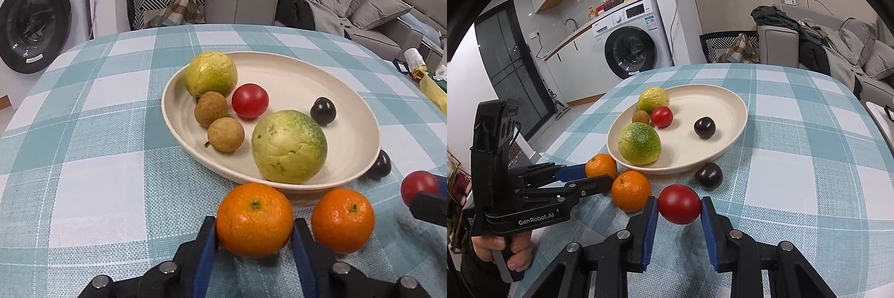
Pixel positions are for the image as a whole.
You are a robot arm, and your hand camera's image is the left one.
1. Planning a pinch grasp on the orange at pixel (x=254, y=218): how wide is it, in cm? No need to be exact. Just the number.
4
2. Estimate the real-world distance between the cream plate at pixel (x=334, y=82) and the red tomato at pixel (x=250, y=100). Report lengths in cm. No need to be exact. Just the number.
12
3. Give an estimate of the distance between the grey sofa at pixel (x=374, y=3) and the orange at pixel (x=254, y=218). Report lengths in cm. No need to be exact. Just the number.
163
